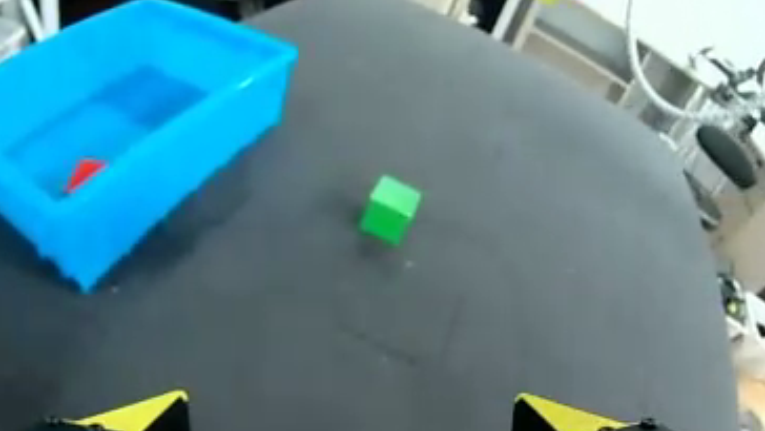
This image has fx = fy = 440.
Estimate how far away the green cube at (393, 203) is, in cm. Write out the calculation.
Real size ≈ 4.1 cm
Endpoints: (377, 236), (403, 183)
Size in pixels = sqrt((403 - 377)^2 + (236 - 183)^2) = 59 px
Distance from the camera = focal length * real size / size in pixels = 440 * 4.1 / 59 = 30.6 cm
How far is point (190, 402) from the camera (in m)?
0.198
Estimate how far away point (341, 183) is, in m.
0.337
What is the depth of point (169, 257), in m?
0.250
